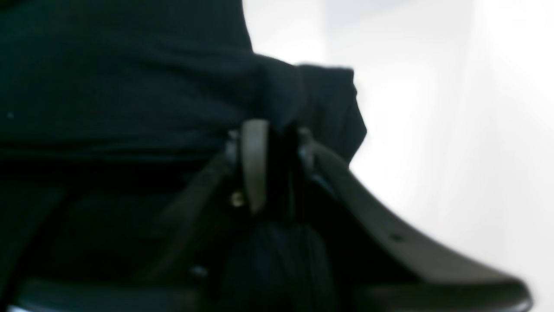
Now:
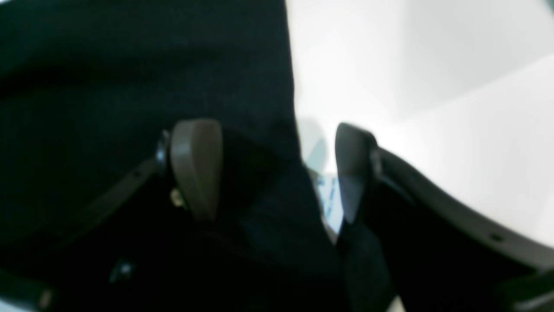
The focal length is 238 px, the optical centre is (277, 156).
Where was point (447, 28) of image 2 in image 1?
out of view
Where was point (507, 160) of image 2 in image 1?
[412, 64]
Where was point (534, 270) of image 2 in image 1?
on the gripper
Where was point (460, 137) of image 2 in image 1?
[373, 47]
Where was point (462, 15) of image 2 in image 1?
out of view
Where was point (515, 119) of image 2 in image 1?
[410, 37]
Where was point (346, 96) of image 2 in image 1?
[284, 16]
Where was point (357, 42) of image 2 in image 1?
out of view
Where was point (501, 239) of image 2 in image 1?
on the gripper
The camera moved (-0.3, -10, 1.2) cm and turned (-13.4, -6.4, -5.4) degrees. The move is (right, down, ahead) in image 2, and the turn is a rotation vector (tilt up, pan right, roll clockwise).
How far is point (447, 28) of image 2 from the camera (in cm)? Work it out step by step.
Same point in image 1: out of view, so can't triangulate
Depth by eye ~ 12.7 cm
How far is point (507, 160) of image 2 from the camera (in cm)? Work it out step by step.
Same point in image 1: (412, 64)
Lens distortion: small
Without the rotation = (412, 64) rotated by (13.4, 6.4, 5.4) degrees = (484, -1)
Parallax in y = -1 - 160 = -161 px
Pixels from centre = -1 - 156 = -157 px
Depth = (focal length * move down - pixels from centre * move ahead) / parallax = (238 * (-10) - (-157) * 1.2) / (-161) = (-2380 - (-188.4)) / (-161) = -2191.6 / (-161) = 13.6 cm
